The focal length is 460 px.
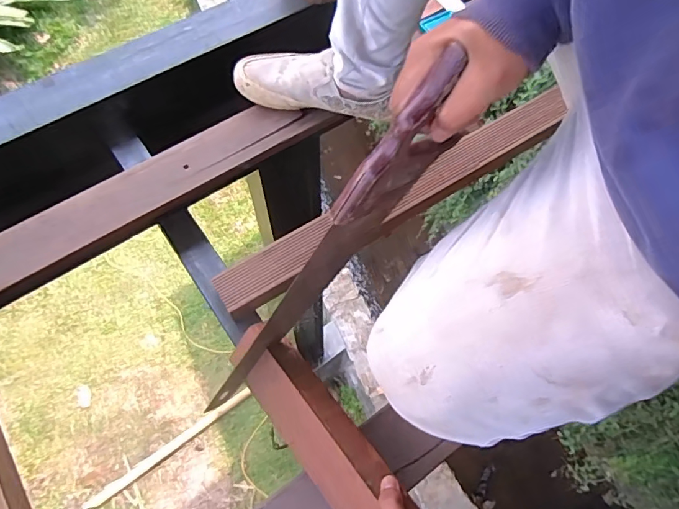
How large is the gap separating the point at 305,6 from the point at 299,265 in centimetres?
53.2

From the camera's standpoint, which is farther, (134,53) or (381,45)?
(134,53)

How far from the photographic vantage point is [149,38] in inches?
32.70

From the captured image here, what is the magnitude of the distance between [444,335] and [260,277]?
40.2cm

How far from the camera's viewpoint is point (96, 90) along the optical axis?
0.789m

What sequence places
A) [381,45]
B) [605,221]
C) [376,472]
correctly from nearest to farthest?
[605,221], [376,472], [381,45]

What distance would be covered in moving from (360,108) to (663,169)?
55.2cm

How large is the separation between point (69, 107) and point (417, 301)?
71.4 centimetres

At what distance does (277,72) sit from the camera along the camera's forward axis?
2.401 ft

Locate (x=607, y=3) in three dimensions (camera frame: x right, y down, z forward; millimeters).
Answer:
(145, -136, 250)

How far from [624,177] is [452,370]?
0.159 meters

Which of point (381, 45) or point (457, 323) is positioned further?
point (381, 45)

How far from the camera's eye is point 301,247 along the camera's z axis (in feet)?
2.283

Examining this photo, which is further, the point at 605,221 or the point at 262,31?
the point at 262,31

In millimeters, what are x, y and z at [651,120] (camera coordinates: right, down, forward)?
(157, -67, 233)

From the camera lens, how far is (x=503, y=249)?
337 mm

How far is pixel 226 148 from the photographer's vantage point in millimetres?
734

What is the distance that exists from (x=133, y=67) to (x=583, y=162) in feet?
2.490

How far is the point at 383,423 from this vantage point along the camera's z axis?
1.804 feet

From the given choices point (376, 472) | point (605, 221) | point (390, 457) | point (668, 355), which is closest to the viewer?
point (668, 355)

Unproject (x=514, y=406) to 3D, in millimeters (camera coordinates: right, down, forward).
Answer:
(120, 105, 317)

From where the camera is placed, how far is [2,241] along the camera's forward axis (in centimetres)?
63.8

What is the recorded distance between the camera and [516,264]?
0.324 m
